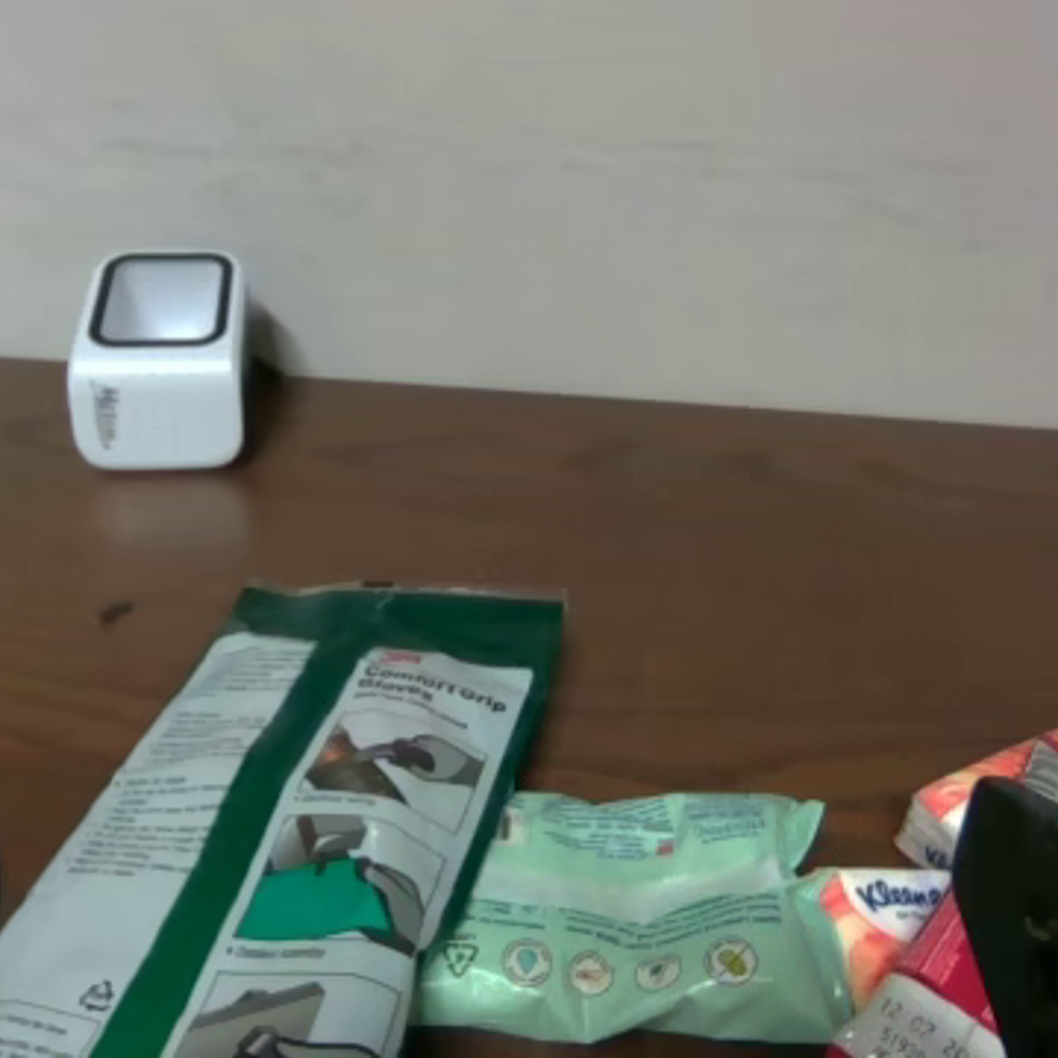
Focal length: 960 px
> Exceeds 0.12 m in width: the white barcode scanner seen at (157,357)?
No.
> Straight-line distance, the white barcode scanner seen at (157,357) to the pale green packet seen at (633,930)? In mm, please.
364
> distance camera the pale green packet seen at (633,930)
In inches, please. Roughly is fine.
10
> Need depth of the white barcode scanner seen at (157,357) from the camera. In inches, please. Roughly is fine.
19
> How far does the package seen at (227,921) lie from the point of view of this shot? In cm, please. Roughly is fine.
25
